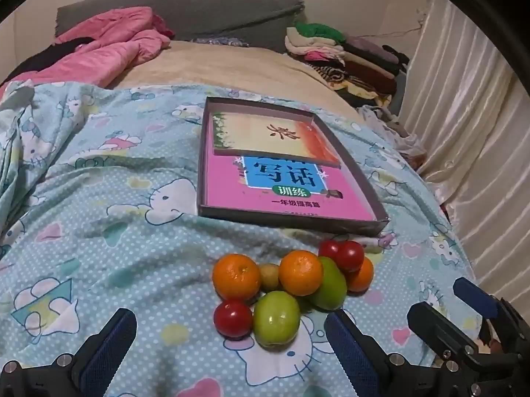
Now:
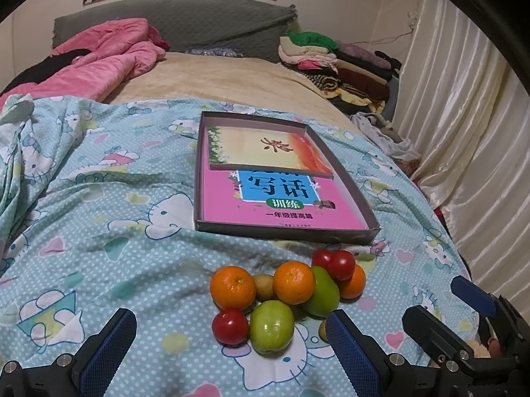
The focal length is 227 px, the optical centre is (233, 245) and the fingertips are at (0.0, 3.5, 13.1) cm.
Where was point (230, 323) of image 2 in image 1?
[232, 314]
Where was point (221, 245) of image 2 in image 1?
[225, 232]
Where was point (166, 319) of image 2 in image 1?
[165, 309]
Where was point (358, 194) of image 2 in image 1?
[366, 185]
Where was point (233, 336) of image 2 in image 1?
[235, 328]
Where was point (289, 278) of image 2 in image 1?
[296, 268]
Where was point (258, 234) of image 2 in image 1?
[264, 221]
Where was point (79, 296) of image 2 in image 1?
[76, 284]
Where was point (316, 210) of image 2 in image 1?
[323, 199]
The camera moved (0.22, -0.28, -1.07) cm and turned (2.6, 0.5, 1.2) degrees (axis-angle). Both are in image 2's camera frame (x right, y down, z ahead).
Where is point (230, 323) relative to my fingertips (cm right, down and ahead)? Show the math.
Same point in image 1: (232, 314)
Lens distortion: small
Without the rotation = (232, 314) rotated by (-2.6, -0.5, -1.2) degrees = (232, 325)
Disparity in x = 232 - 230 = 2 px, too small to triangulate
Depth by eye ≈ 17.6 cm
Right of the camera ≈ -0.3 cm
Down from the camera ≈ 6.3 cm
From the fingertips = (right, down, depth) - fingertips = (-0.3, 6.3, 17.6) - (0.0, 3.5, 13.1) = (-0.3, 2.8, 4.5) cm
Between the fingers? no
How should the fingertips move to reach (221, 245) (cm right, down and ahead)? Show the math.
Same point in image 1: (225, 232)
Lens distortion: small
Without the rotation = (225, 232) rotated by (-2.6, -0.5, -1.2) degrees = (223, 243)
Disparity in x = 223 - 221 = 2 px, too small to triangulate
Depth by eye ≈ 21.8 cm
Right of the camera = (x - centre x) * depth / focal length = (221 - 233) * 21.8 / 227 = -1.2 cm
Down from the camera = (y - centre y) * depth / focal length = (245 - 245) * 21.8 / 227 = 0.0 cm
From the fingertips = (right, down, depth) - fingertips = (-1.2, 0.0, 21.8) - (0.0, 3.5, 13.1) = (-1.2, -3.5, 8.7) cm
Between the fingers? no
